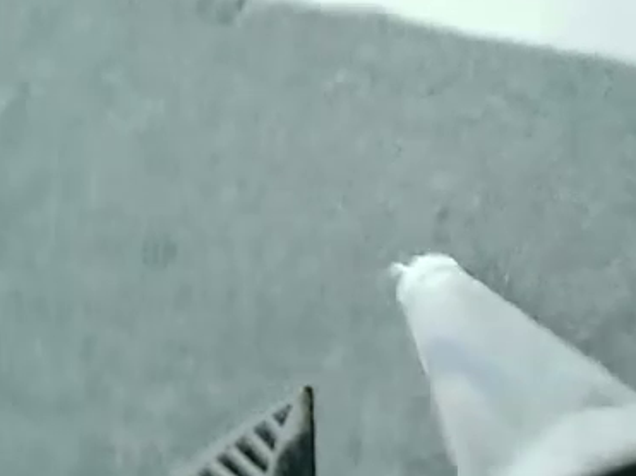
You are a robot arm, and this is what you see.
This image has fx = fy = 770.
Input: How far back from the lens is pixel (496, 9)? Roughly is fine.
Output: ~45 centimeters
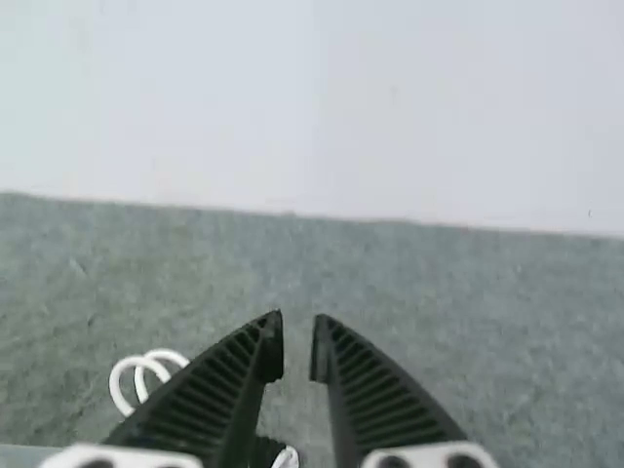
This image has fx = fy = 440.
Input: How far back from the lens is pixel (460, 171)? Roughly is fine.
Output: ~43 centimeters
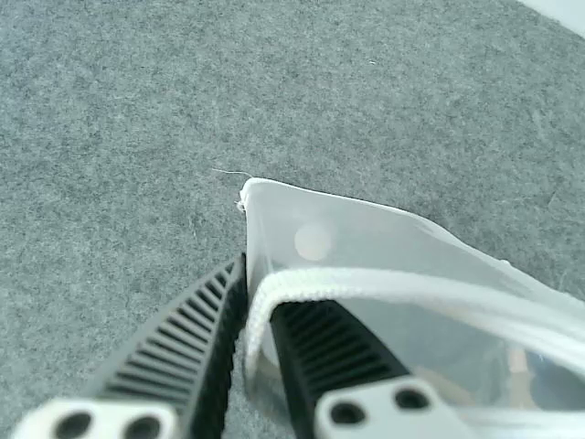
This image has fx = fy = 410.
Input: How far back from the lens is pixel (395, 397)? Roughly is fine.
Output: ~8 centimeters
